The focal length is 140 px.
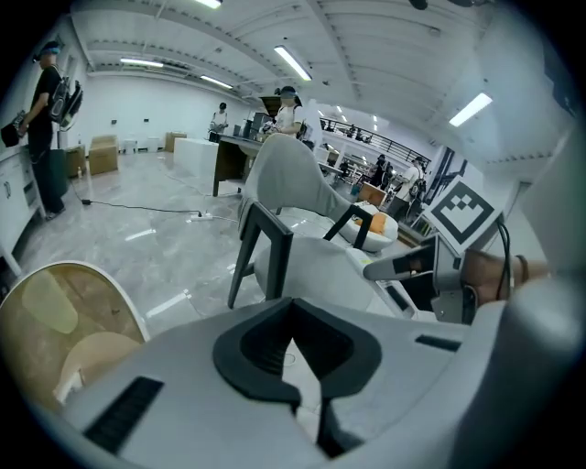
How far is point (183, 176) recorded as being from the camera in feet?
6.38

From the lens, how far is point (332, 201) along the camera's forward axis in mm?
611

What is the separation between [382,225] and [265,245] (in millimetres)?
1551

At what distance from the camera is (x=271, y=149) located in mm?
397

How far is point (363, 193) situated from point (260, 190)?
358.8 centimetres

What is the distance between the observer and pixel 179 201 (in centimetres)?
128.9

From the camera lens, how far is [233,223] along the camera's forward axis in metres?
1.30

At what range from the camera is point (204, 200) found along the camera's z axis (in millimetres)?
1483

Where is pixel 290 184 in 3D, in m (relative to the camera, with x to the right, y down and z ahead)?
(-0.002, -0.189, 0.533)

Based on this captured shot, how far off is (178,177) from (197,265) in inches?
79.04

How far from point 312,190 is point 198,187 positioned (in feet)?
6.17

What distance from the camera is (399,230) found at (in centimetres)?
260.5

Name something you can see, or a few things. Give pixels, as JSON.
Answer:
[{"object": "hall", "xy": [48, 109]}, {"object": "table", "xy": [114, 292]}]

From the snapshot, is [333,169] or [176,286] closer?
[176,286]

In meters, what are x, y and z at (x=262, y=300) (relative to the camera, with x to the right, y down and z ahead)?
(-0.165, 0.393, 0.740)

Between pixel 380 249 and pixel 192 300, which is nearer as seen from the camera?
pixel 192 300

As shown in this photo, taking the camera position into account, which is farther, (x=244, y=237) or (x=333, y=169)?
(x=333, y=169)

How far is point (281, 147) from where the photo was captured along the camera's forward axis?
433mm
